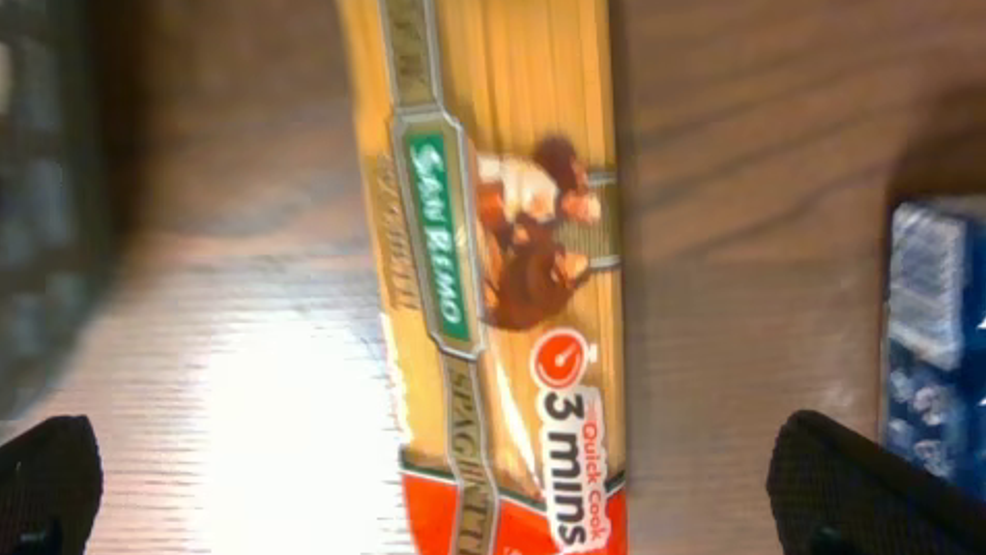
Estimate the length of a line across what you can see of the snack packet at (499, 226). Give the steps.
Physical size ~ 7.9 cm
Edge pixels: (373, 233), (615, 221)
Size in the image = sqrt((615 - 373)**2 + (233 - 221)**2) = 242 px
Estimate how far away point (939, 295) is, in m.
0.201
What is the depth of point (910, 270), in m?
0.215
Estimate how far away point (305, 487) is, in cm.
27.5
